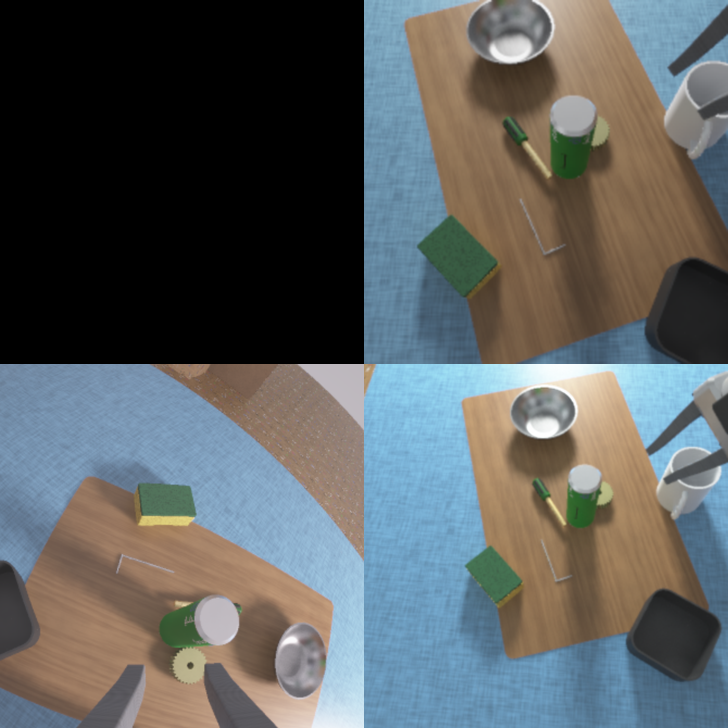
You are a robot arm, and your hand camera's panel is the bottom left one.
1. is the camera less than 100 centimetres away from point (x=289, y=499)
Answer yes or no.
Yes.
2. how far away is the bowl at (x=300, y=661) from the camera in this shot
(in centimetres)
I'd estimate 43.2 centimetres.
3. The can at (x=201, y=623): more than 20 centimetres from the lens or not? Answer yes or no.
Yes.
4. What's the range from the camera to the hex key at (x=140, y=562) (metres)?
0.392 metres.
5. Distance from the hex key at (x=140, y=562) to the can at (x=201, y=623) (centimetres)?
Looks like 17.1 centimetres.
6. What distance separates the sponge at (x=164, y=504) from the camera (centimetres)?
The camera is 40.2 centimetres from the sponge at (x=164, y=504).
